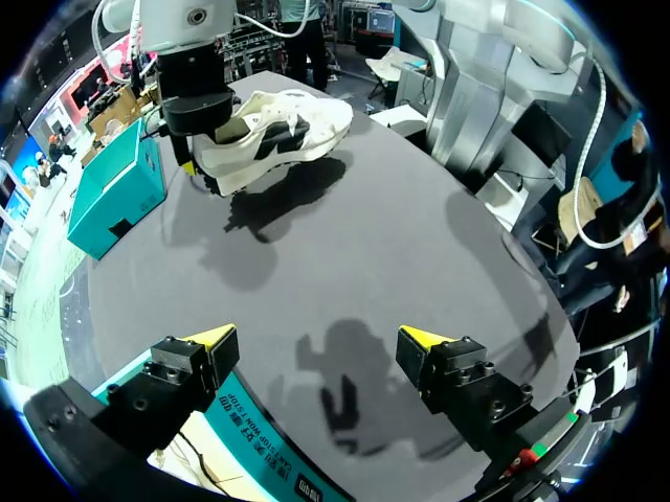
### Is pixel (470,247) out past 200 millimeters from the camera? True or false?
true

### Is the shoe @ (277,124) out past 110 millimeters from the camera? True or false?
true

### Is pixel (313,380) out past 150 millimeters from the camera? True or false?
true

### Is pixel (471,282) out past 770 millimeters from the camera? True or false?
false

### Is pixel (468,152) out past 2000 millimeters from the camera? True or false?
false

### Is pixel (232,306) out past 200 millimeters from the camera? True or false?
true

